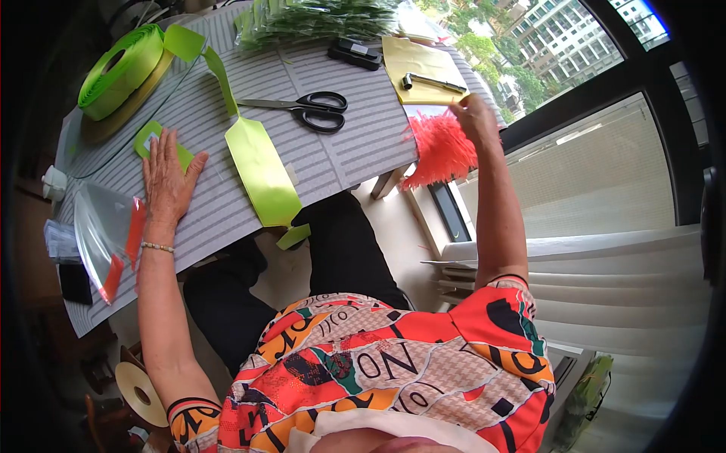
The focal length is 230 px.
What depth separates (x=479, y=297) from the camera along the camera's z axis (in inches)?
10.27

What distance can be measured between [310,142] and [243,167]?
10.9cm

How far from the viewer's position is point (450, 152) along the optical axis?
40.5 centimetres

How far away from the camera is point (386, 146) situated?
36.7 cm

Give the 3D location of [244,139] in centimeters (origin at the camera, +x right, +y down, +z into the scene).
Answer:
(-17.7, -12.8, 28.7)

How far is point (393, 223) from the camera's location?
1213 millimetres

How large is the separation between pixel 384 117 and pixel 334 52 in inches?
7.25

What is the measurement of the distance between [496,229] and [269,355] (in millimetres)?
379

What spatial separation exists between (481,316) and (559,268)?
0.443 meters

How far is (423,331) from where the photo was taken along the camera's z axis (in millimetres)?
247

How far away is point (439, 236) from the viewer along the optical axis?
1185 millimetres

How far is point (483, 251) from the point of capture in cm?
33.4

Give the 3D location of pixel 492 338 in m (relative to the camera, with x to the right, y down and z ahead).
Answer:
(0.133, 0.118, 0.197)

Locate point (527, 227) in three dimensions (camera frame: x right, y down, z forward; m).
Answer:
(4.897, 0.032, 5.816)

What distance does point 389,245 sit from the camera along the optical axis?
118.8 centimetres

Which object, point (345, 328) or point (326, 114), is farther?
point (326, 114)

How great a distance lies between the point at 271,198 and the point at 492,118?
1.234 ft

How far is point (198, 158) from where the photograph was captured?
0.846 ft

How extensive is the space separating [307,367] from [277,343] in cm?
9.3
